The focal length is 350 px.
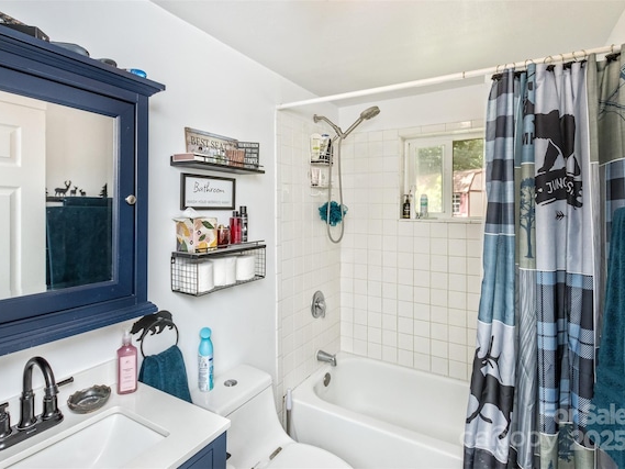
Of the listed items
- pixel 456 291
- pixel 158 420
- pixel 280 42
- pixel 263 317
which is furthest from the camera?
pixel 456 291

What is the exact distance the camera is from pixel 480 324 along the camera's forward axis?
145 centimetres

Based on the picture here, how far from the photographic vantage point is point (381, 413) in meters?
2.51

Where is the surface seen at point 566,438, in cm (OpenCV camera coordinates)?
(93, 75, 133)

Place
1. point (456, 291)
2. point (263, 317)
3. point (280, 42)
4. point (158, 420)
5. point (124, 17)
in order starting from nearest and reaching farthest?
point (158, 420)
point (124, 17)
point (280, 42)
point (263, 317)
point (456, 291)

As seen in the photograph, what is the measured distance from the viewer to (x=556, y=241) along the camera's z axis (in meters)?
1.32

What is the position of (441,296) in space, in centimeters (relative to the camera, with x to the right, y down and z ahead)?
(88, 42, 246)

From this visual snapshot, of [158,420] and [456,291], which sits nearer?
[158,420]

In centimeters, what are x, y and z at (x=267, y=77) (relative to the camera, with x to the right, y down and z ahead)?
(-26, -89, 200)

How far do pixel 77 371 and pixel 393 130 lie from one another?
2.30 m

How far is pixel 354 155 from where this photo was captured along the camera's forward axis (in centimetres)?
271

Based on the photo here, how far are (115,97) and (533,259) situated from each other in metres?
1.54

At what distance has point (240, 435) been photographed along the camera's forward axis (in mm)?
1591

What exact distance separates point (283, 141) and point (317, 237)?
2.38 ft

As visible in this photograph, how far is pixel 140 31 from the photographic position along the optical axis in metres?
1.31

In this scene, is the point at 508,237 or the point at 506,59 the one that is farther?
the point at 506,59

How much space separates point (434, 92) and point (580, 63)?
1.15 metres

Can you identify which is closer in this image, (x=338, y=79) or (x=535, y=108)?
(x=535, y=108)

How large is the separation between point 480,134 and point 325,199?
1.13 metres

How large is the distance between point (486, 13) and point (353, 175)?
1.40 meters

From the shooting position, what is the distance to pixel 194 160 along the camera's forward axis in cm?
139

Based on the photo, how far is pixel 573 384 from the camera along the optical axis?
1.30 meters

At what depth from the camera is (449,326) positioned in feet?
8.02
